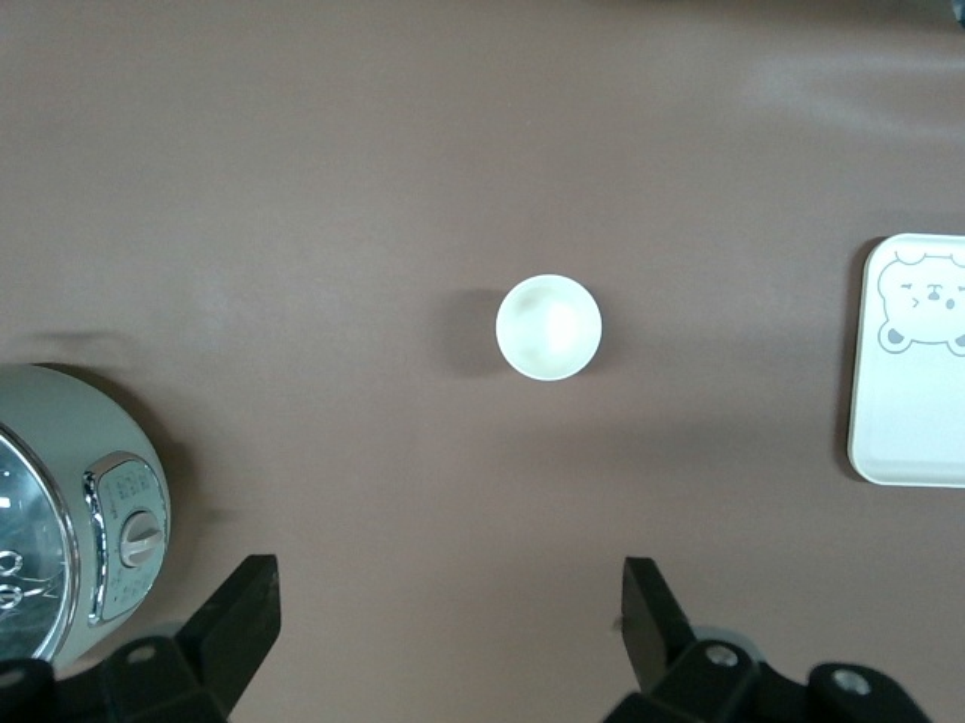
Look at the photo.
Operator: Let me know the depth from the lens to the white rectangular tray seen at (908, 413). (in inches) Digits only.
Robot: 20.4
